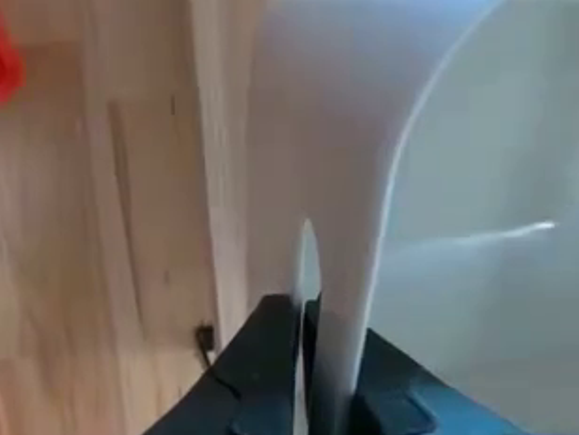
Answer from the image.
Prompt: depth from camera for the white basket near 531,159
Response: 6.7 in

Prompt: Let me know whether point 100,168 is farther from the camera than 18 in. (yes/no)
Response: no

